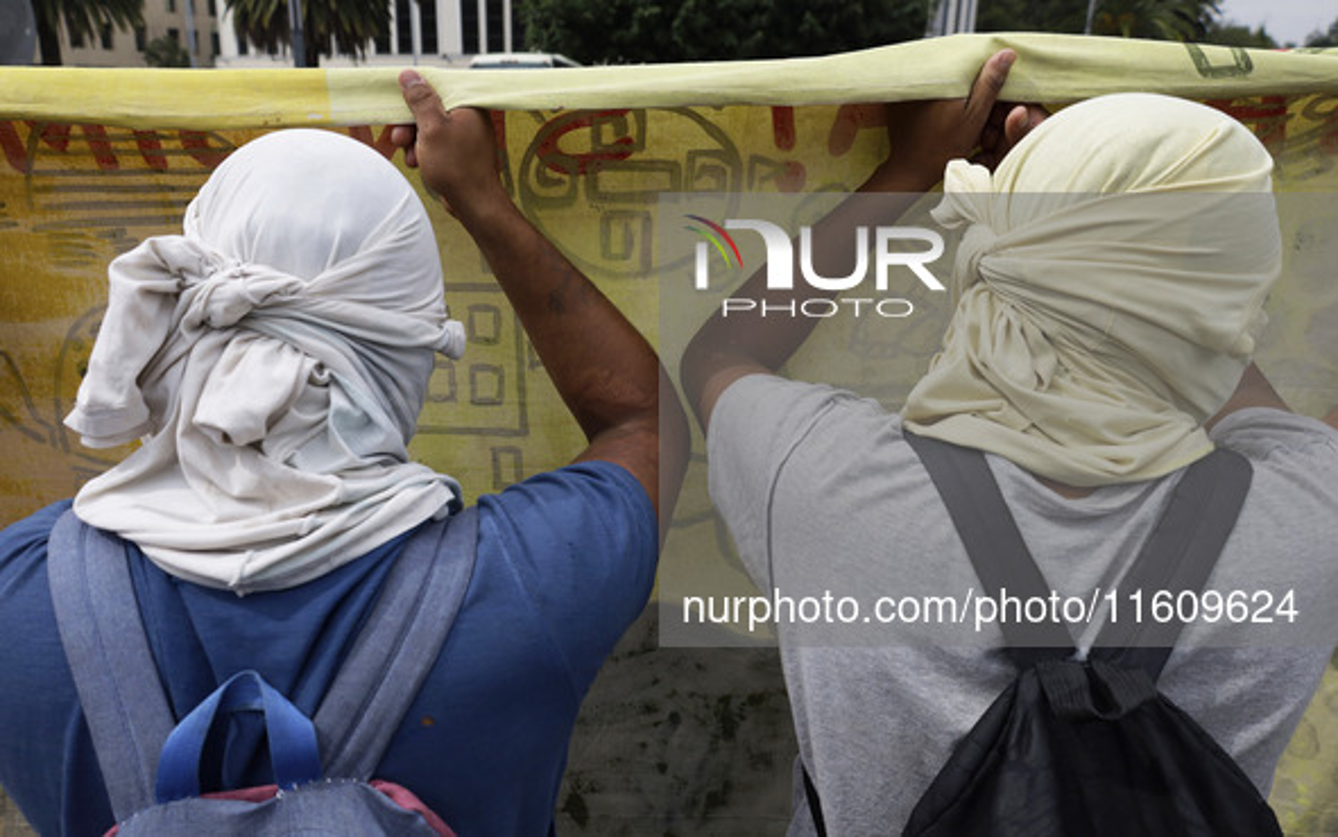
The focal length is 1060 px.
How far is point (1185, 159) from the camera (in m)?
0.76
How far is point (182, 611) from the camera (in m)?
0.73
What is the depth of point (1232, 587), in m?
0.76
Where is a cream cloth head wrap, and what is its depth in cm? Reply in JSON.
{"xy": [270, 372], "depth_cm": 73.3}
